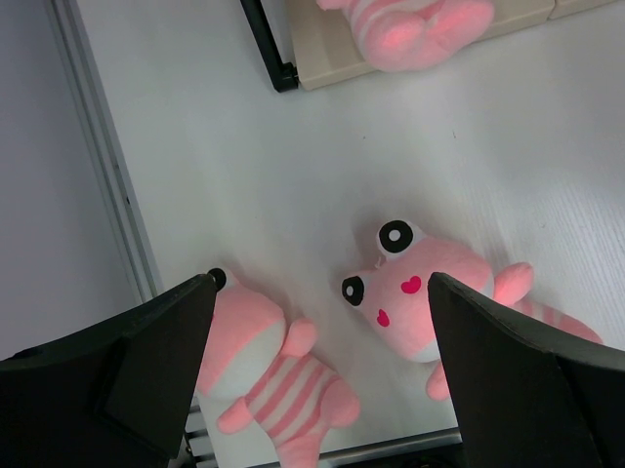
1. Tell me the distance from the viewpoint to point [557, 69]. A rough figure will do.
Approximately 34 cm.
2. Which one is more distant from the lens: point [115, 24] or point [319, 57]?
Point [115, 24].
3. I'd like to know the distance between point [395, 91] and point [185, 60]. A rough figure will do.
Approximately 24 cm.
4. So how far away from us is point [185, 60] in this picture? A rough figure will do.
Approximately 42 cm.
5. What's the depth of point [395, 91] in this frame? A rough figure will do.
Approximately 38 cm.
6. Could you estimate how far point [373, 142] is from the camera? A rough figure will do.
Approximately 38 cm.
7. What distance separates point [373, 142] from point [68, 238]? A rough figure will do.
Approximately 35 cm.
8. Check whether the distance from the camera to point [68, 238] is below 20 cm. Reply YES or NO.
NO.
